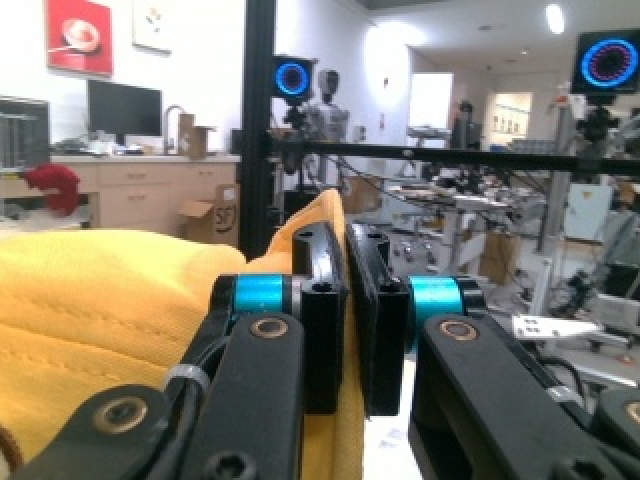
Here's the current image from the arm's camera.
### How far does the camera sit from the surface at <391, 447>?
roughly 21.2 in

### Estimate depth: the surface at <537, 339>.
roughly 17.5 in

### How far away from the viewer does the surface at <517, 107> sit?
roughly 226.9 in

